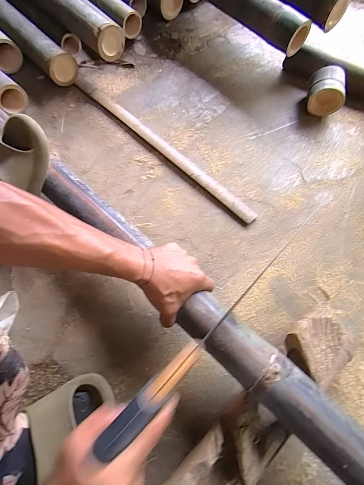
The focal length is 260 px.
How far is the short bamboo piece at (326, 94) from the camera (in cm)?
58.5
